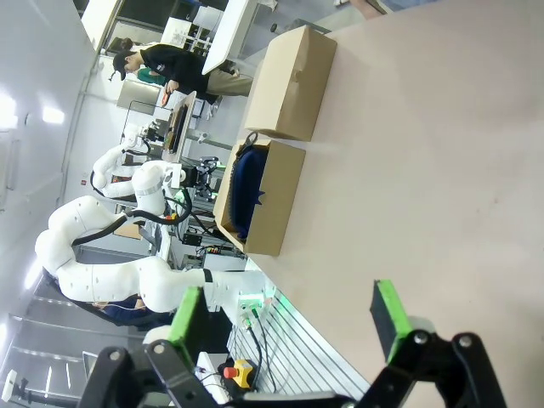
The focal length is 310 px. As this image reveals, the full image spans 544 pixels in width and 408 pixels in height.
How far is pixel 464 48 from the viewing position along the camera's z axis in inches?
12.63

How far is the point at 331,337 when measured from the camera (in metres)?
0.472

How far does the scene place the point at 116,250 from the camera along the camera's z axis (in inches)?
168.18

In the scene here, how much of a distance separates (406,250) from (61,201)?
558.4 centimetres

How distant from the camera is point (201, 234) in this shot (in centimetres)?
262.1

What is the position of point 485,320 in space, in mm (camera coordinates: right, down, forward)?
(229, 119, 260)

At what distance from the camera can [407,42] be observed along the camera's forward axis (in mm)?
416

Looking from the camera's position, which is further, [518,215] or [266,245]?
[266,245]

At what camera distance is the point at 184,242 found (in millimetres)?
2513

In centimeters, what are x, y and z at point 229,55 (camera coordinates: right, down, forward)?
(-26.2, -92.9, 168.1)

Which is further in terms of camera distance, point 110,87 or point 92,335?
point 110,87

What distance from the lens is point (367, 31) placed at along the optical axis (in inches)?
19.90

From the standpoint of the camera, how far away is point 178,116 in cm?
221.2

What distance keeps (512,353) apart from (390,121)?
36.2 cm

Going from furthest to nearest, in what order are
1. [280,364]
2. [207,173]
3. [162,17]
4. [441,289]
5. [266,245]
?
[162,17] > [207,173] > [280,364] > [266,245] > [441,289]

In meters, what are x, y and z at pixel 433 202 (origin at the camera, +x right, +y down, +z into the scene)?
(0.203, -0.009, 0.353)

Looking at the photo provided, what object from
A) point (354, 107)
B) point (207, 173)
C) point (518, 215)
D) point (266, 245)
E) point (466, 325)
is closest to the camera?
point (518, 215)

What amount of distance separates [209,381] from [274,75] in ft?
3.303

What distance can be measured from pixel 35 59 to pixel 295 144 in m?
3.017

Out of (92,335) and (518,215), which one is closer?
(518,215)

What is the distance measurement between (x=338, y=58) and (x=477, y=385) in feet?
2.078

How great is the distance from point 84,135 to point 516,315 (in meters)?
5.515

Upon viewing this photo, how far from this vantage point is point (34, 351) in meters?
2.363
